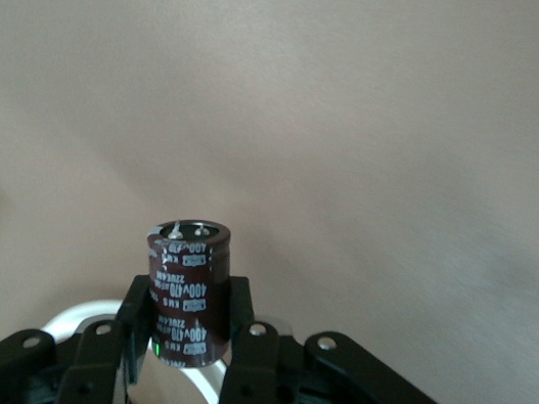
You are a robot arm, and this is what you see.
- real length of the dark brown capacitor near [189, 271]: 5.1 cm
